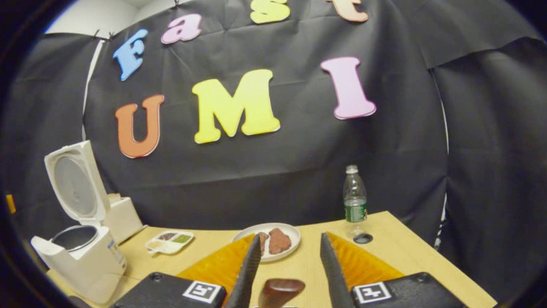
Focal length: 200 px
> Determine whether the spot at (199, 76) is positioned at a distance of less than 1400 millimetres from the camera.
yes
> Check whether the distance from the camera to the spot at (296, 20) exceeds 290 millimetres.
yes
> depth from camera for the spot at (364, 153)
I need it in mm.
689 millimetres
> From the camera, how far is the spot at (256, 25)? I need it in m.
0.737 metres
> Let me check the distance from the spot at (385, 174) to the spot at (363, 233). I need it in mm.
326 millimetres
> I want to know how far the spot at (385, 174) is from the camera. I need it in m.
0.681 metres
